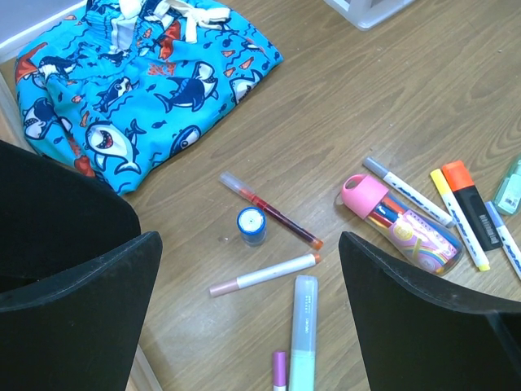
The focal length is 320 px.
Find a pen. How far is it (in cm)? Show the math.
Location: (264, 274)
Edges: (209, 293), (320, 257)
Apparent span = sqrt((320 - 209)**2 + (293 - 257)**2) = 117 px
True span ~ 12.5 cm
Depth = focal length * true span / apparent span = 320 * 12.5 / 117 = 34.2 cm
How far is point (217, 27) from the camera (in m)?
0.411
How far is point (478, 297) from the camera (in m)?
0.075
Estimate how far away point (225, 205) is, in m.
0.375
